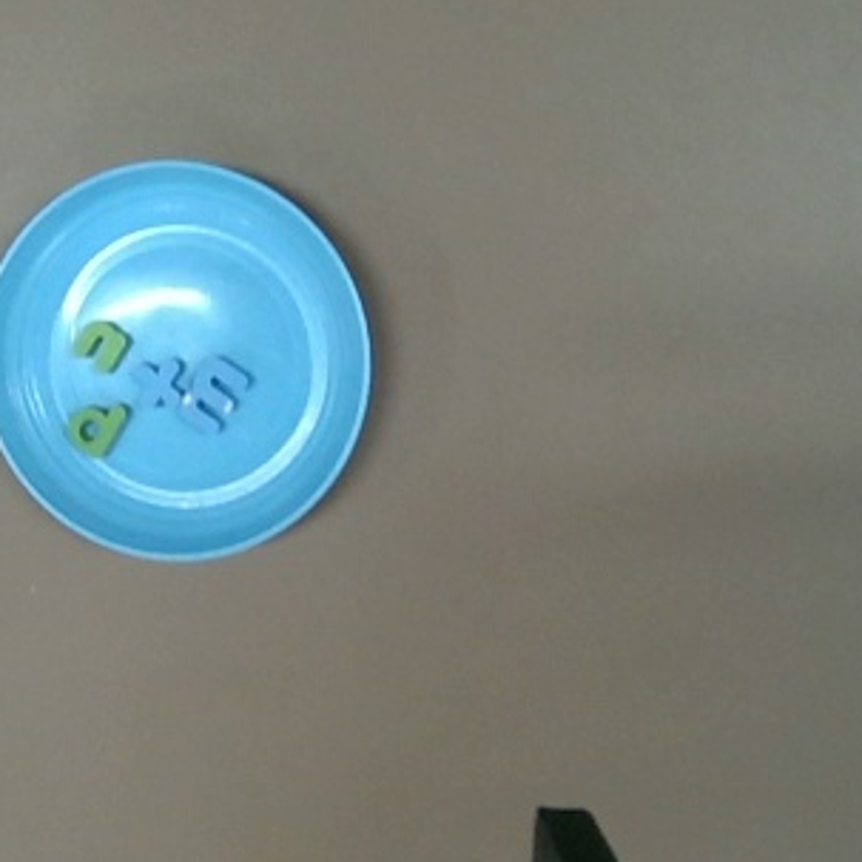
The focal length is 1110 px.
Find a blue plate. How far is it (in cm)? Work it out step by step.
Location: (174, 328)
Opposite edges: (173, 163), (173, 559)
Apparent span = 559 - 163 = 396 px
Physical span ~ 19.8 cm
Depth = focal length * physical span / apparent span = 1110 * 19.8 / 396 = 55.5 cm
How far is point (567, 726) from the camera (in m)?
0.58
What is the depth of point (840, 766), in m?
0.57
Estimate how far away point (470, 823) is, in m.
0.60
